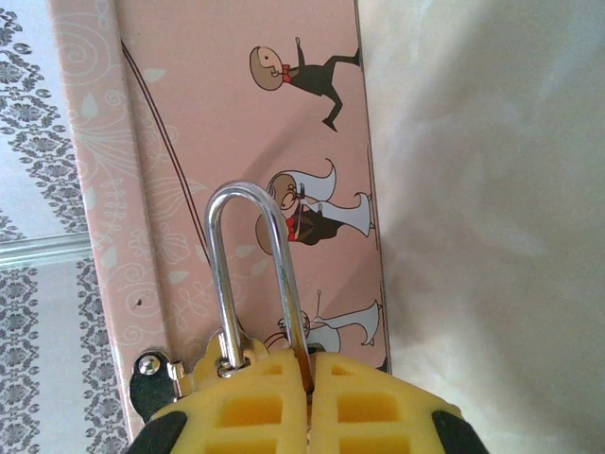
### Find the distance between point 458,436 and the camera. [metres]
0.057

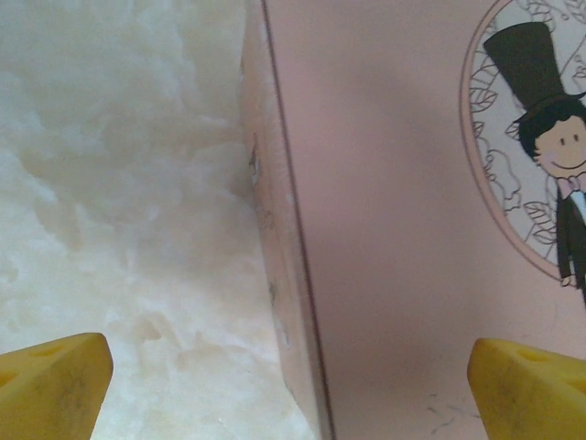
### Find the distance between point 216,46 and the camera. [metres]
0.190

